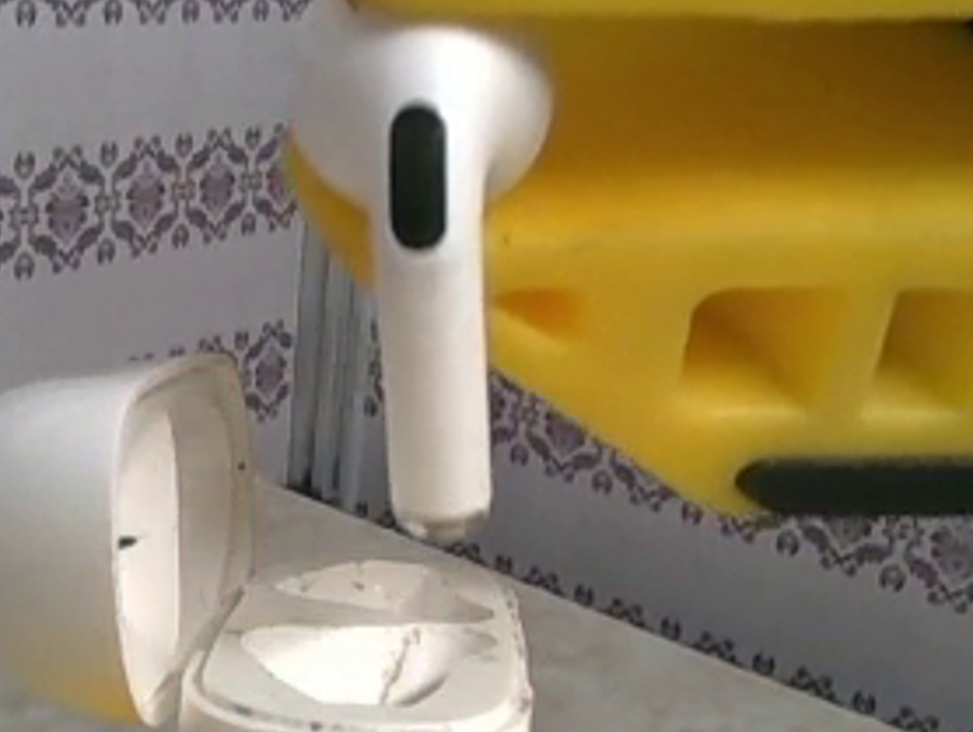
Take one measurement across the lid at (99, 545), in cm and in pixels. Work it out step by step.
Actual span ≈ 2.1 cm
Opposite edges: (71, 378), (130, 719)
Apparent span = sqrt((130 - 71)^2 + (719 - 378)^2) = 346 px
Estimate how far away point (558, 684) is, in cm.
70.8
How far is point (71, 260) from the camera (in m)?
0.77
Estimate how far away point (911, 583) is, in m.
0.75
